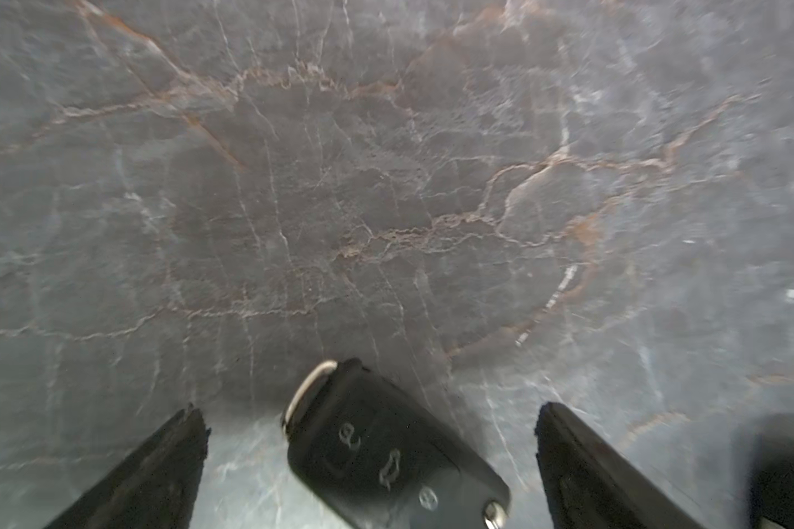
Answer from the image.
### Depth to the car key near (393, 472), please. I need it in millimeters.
approx. 97 millimetres

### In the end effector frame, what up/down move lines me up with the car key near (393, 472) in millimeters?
11 millimetres down

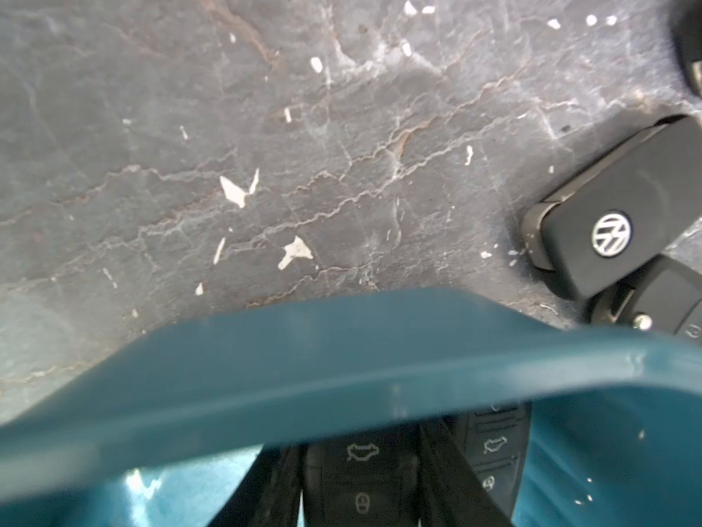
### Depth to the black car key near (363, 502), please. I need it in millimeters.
approx. 72 millimetres

